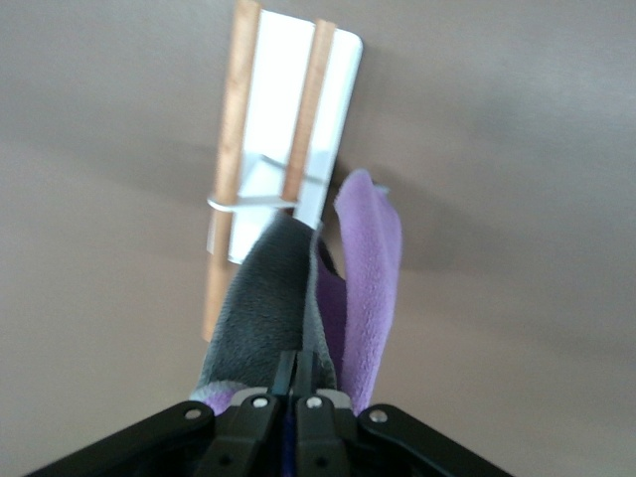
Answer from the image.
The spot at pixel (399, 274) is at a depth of 42.3 cm.
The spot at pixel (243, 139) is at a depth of 23.8 cm.
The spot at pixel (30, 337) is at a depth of 49.3 cm.
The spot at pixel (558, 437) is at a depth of 53.1 cm.
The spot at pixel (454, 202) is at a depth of 38.2 cm.
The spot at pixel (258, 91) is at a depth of 34.3 cm.
